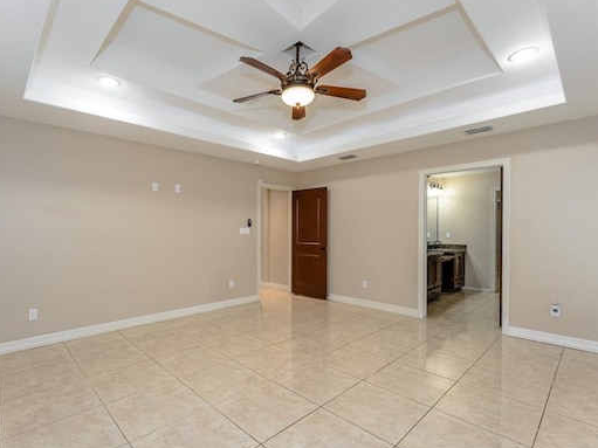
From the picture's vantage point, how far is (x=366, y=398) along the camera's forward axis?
244cm

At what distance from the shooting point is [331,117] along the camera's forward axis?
438 cm

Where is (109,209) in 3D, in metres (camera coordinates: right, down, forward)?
(-2.51, -0.18, 4.02)

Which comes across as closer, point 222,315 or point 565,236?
point 565,236

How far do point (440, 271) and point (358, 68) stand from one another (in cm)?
430

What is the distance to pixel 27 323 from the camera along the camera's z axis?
11.0 ft

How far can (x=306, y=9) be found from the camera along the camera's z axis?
2.39 meters

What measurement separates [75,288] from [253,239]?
9.26 ft

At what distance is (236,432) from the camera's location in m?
2.00

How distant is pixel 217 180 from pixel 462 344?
421 centimetres

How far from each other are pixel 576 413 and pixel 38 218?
5338 mm

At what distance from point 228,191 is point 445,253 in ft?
14.9

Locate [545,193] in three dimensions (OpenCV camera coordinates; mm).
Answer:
(2913, -351, 3832)

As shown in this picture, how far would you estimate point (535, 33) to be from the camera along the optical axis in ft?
8.02

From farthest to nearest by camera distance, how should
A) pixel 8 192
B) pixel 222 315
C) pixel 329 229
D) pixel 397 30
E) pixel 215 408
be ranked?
pixel 329 229, pixel 222 315, pixel 8 192, pixel 397 30, pixel 215 408

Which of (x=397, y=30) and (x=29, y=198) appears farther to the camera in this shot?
(x=29, y=198)

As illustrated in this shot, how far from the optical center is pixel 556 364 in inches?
124

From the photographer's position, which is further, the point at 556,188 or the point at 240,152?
the point at 240,152

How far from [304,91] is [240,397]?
253cm

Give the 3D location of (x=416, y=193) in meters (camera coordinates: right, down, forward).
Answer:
(1.79, -0.46, 4.89)

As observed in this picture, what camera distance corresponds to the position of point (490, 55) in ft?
9.14

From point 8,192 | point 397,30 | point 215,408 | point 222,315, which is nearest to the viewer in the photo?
point 215,408

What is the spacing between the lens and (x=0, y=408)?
7.17ft
